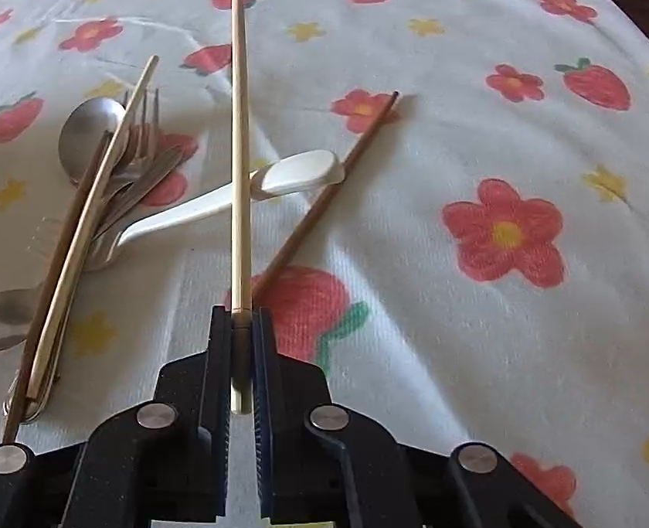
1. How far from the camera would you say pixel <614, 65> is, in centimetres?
About 25.9 cm from the camera.
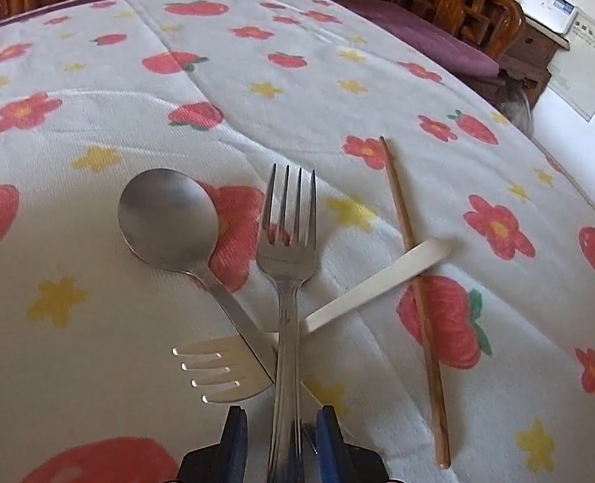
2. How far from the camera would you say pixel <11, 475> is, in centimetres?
About 8.7 cm from the camera.
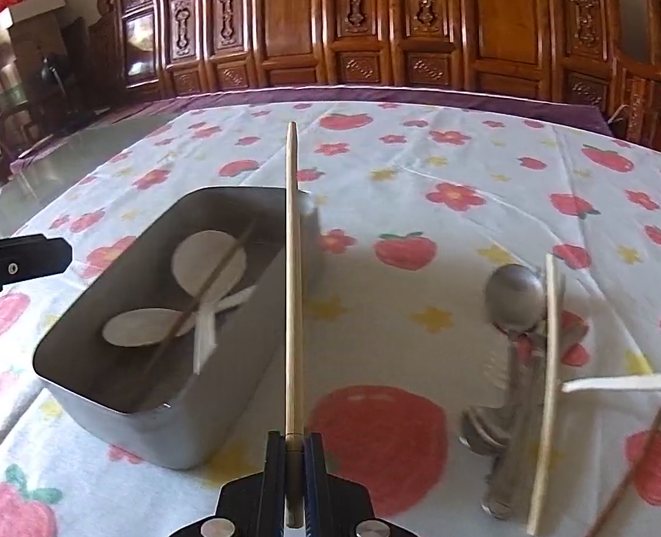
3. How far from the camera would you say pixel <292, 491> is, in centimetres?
About 10.1 cm from the camera.
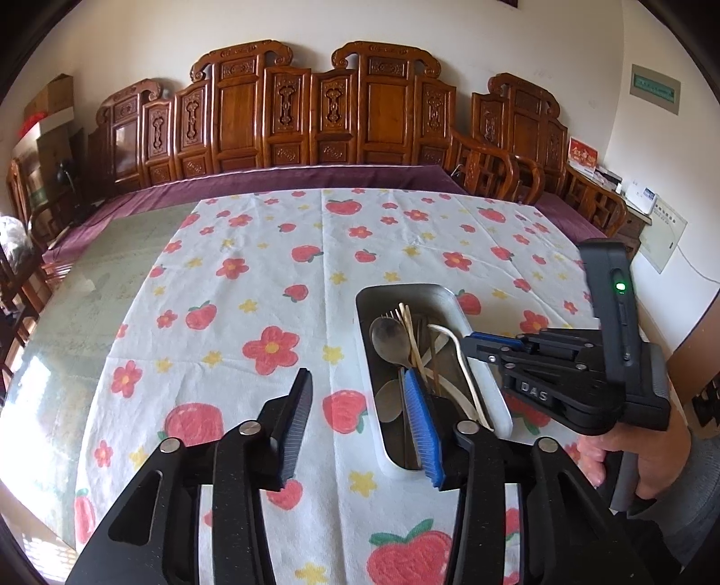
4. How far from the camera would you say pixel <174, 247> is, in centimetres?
About 46.0 cm from the camera.
